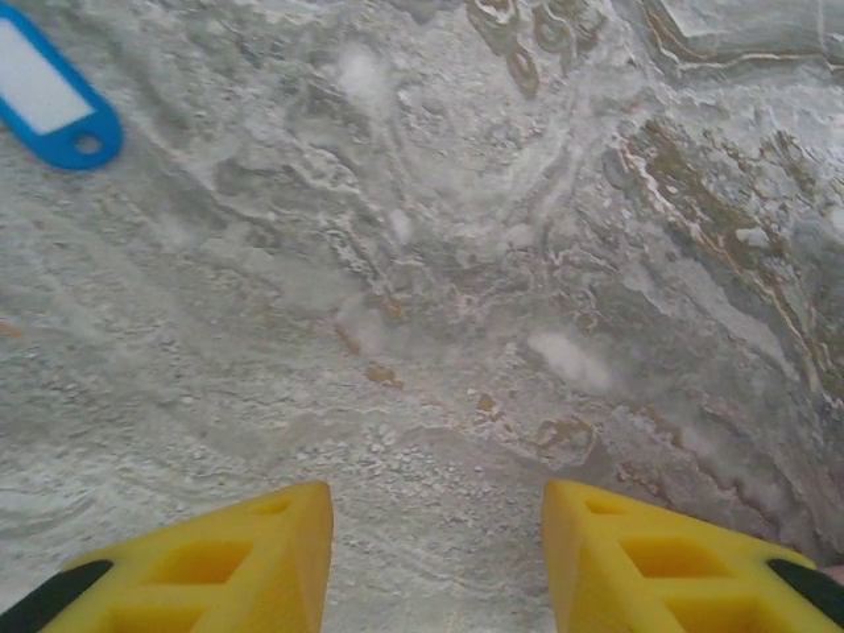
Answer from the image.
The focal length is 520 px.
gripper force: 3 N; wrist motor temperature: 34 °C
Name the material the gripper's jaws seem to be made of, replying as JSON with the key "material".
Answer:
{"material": "plastic"}
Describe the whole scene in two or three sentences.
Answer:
The camera looks at a grey surface with swirling white and brown veins, like marble. A blue tag with a white label and a hole in one end is partly in view at the top left. Two yellow gripper jaws reach in from the bottom, with nothing held between them.
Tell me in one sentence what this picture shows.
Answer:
A blue tag with a white label lies on a grey, marble-patterned surface in front of a yellow gripper.
Going 0.03 m along the direction the fingers point: short of the small blue tag near <54, 99> still? (Y/N)
Answer:
Y
In the end effector's frame, what is the left/right and up/down move toward the small blue tag near <54, 99> in m? Count right and up as positive.
Answer:
(-0.10, 0.07)
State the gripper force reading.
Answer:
3 N
